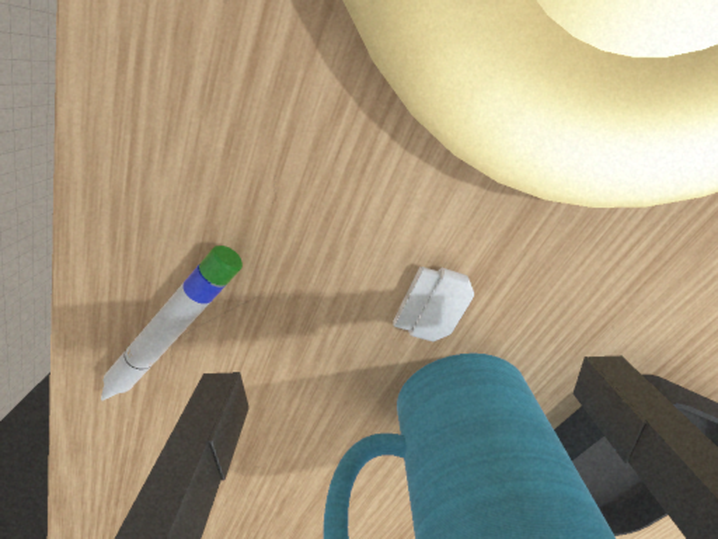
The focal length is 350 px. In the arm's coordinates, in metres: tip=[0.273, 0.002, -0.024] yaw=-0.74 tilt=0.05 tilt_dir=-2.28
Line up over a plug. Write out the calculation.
Plug: pixel (434, 303)
Where the gripper would land: (393, 293)
Error right in the picture ≈ 0.016 m
Error up in the picture ≈ -0.001 m
Picture right, in the arm's axes = (cos(yaw), sin(yaw)) = (cos(-0.74), sin(-0.74)) = (0.738, -0.674)
Picture up, in the arm's axes = (-sin(yaw), cos(yaw)) = (0.674, 0.738)
Move = error right * picture right + error up * picture up = 0.016 * (0.738, -0.674) + (-0.001) * (0.674, 0.738) = (0.011, -0.012) m
Goal = tip + move = (0.273, 0.002) + (0.011, -0.012) = (0.284, -0.010) m
Length of the move = sqrt(0.011^2 + (-0.012)^2) = 0.016 m
Lined up to begin with (within 0.02 m)? 0.016 < 0.02, so yes
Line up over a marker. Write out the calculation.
Marker: pixel (173, 319)
Where the gripper would land: (393, 293)
Error right in the picture ≈ -0.094 m
Error up in the picture ≈ 0.001 m
Picture right, in the arm's axes = (cos(yaw), sin(yaw)) = (cos(-0.74), sin(-0.74)) = (0.738, -0.674)
Picture up, in the arm's axes = (-sin(yaw), cos(yaw)) = (0.674, 0.738)
Move = error right * picture right + error up * picture up = -0.094 * (0.738, -0.674) + 0.001 * (0.674, 0.738) = (-0.069, 0.064) m
Goal = tip + move = (0.273, 0.002) + (-0.069, 0.064) = (0.204, 0.066) m
Length of the move = sqrt((-0.069)^2 + 0.064^2) = 0.094 m
Lined up to begin with (within 0.02 m)? 0.094 >= 0.02, so no
